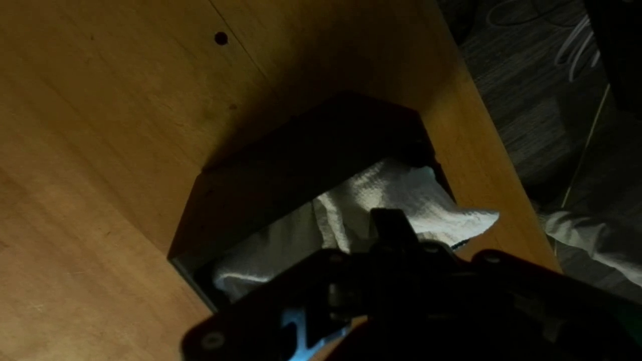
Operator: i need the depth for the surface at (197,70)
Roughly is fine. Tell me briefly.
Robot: From the lens, the surface at (197,70) is about 27 centimeters away.
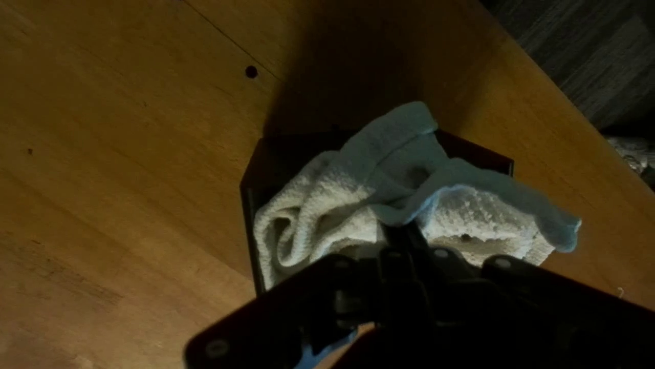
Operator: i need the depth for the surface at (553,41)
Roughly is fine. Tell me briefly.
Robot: From the lens, the surface at (553,41) is about 116 centimeters away.
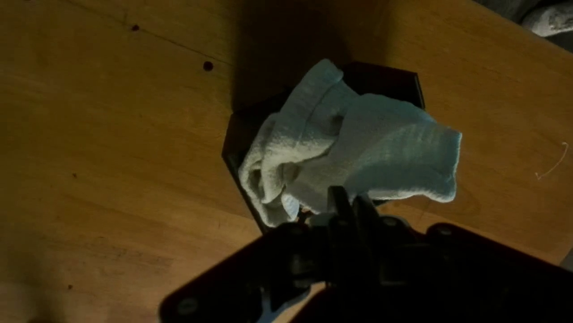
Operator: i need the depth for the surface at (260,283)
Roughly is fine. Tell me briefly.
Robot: From the lens, the surface at (260,283) is about 10 centimeters away.
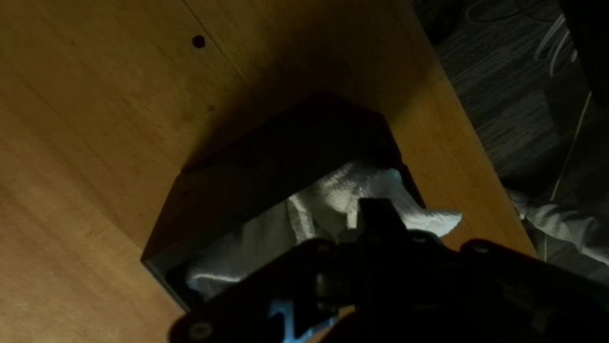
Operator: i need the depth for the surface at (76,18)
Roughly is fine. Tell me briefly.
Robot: From the lens, the surface at (76,18) is about 25 centimeters away.
